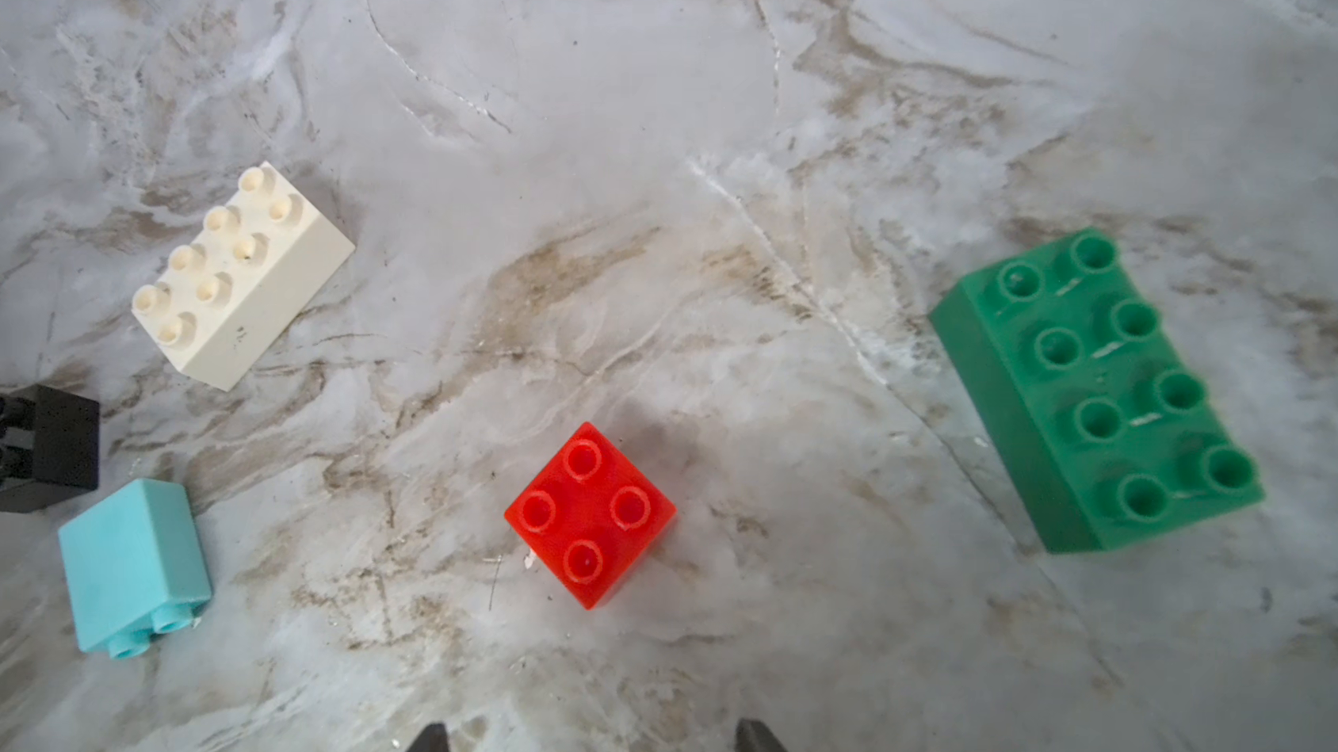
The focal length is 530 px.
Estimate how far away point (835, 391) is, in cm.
14.5
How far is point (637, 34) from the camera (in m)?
0.18
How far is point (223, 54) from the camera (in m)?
0.22
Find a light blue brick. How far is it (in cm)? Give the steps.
Position in the image: (133, 561)
Endpoints: (113, 493), (150, 637)
Span in the image = sqrt((150 - 113)^2 + (637 - 493)^2) = 149 px
Physical span ≈ 4.2 cm
Depth = focal length * physical span / span in the image = 530 * 4.2 / 149 = 14.9 cm
